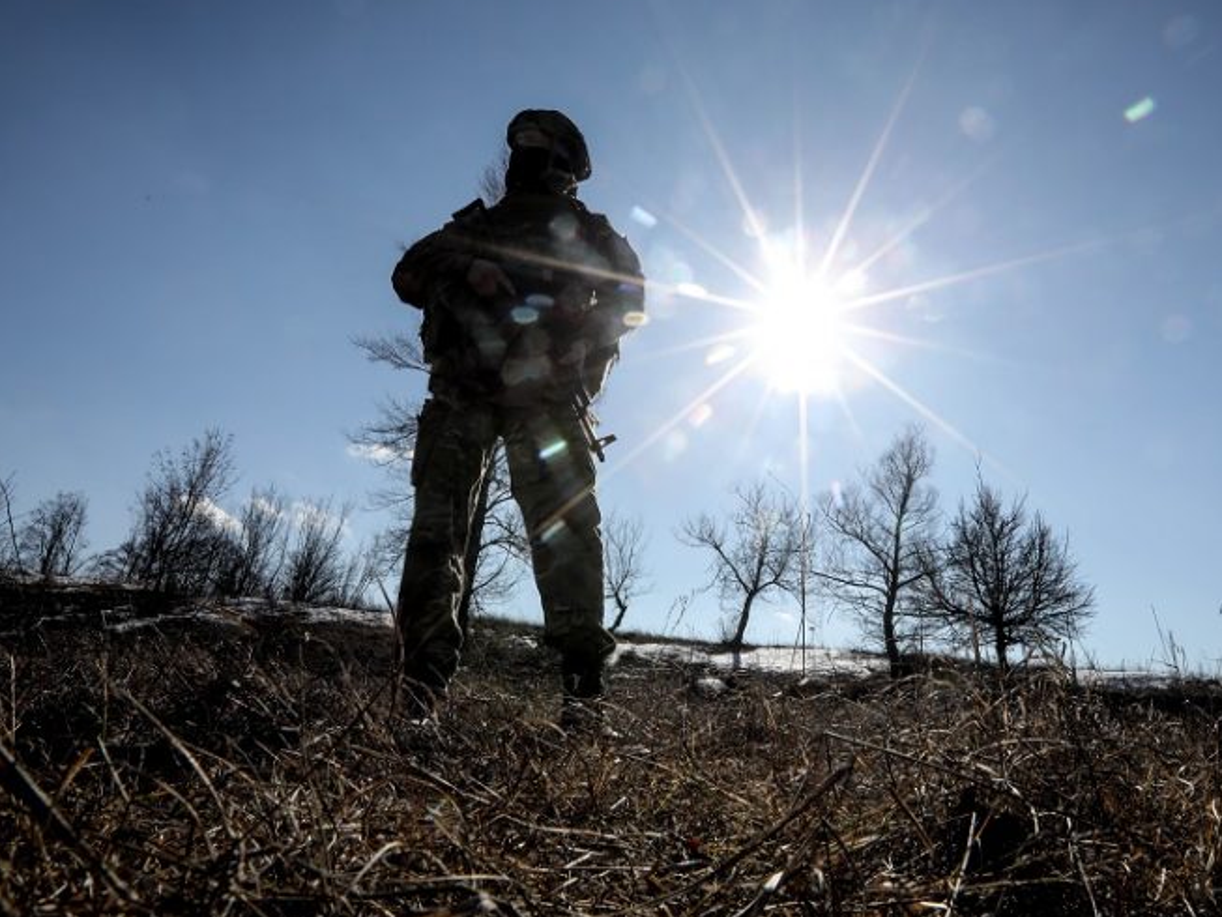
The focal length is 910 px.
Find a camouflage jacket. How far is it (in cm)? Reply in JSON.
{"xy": [539, 302], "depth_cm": 277.3}
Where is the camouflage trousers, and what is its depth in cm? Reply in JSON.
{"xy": [547, 526], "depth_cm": 253.4}
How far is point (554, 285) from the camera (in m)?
2.909
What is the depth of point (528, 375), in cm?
265.8
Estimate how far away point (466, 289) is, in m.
2.741
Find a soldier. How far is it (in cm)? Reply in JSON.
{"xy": [515, 392], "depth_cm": 264.4}
